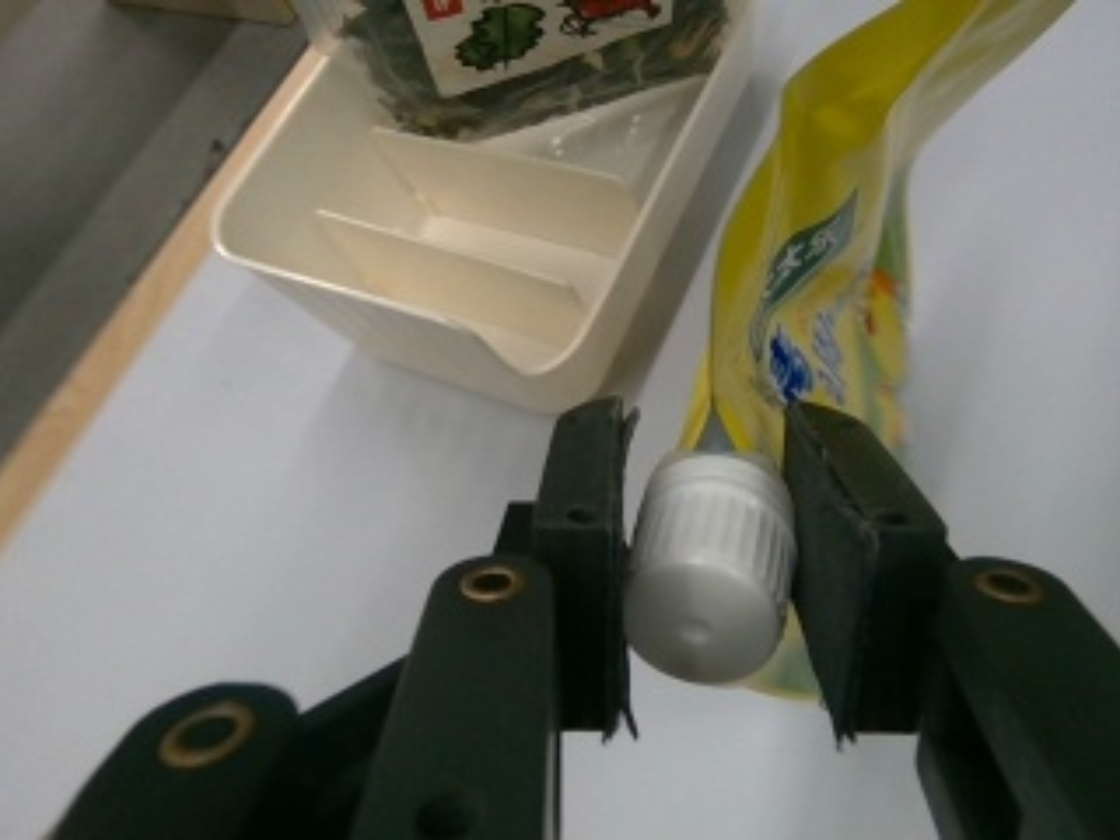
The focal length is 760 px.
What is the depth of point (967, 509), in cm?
26.9
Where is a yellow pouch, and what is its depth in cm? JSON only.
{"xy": [813, 257], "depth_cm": 15.3}
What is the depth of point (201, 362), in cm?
37.6
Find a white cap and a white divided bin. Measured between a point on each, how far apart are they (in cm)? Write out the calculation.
White cap: pixel (712, 544), depth ~ 8.6 cm
White divided bin: pixel (537, 215), depth ~ 33.4 cm
Gap across the image ~ 11.4 cm
Depth gap = 33.4 - 8.6 = 24.8 cm
Distance = sqrt(gap across the image**2 + depth gap**2) = sqrt(11.4**2 + 24.8**2) = 27.3 cm
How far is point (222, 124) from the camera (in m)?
1.411
